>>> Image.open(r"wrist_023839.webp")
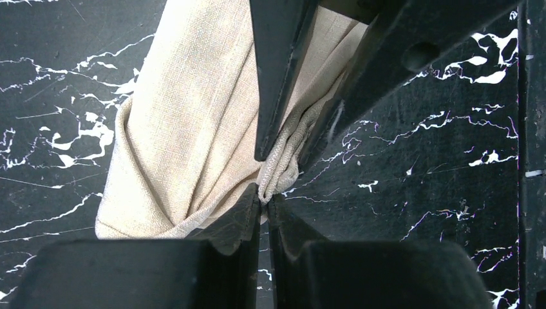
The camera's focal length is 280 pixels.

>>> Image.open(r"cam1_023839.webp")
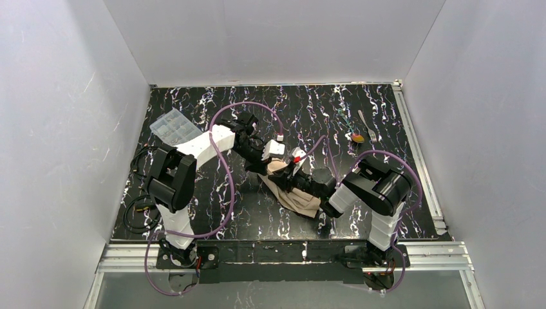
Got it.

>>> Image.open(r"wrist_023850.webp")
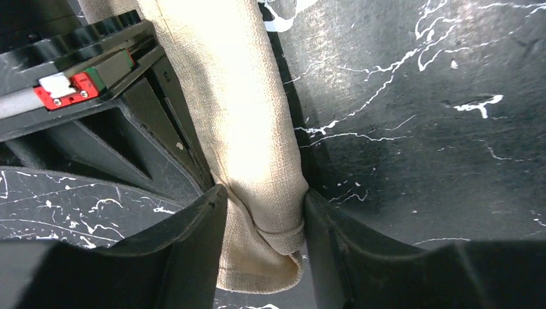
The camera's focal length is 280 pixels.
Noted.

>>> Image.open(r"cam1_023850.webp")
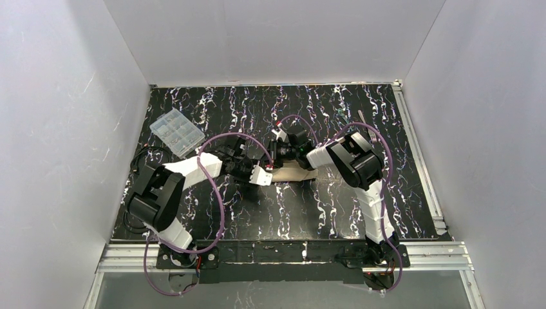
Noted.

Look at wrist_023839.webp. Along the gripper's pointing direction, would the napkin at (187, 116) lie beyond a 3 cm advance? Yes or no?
yes
